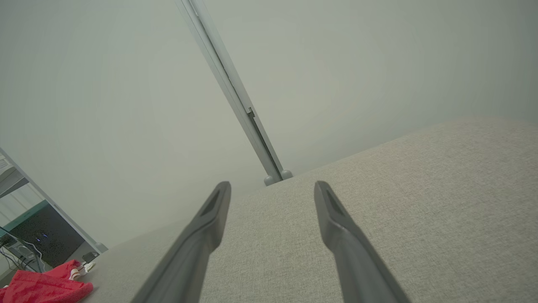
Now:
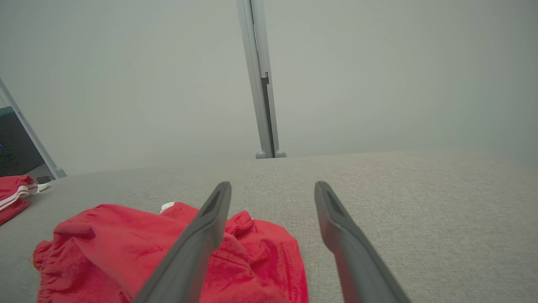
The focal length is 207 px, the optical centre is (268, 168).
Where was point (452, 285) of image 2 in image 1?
[440, 266]
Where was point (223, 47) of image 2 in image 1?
[207, 98]
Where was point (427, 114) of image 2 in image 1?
[410, 94]
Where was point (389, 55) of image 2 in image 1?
[353, 56]
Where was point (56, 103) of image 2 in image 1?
[83, 188]
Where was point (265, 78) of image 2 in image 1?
[250, 112]
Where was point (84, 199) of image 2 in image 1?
[125, 268]
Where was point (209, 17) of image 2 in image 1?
[188, 79]
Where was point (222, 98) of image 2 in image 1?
[219, 140]
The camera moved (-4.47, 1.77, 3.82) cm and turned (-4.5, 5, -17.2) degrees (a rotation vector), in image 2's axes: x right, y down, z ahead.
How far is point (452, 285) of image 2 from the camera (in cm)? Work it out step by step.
Match in image 1: (440, 266)
Lens distortion: too large to triangulate
Estimated depth: about 16.7 cm
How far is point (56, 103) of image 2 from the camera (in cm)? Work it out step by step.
Match in image 1: (83, 188)
Lens distortion: too large to triangulate
Estimated depth: about 77.2 cm
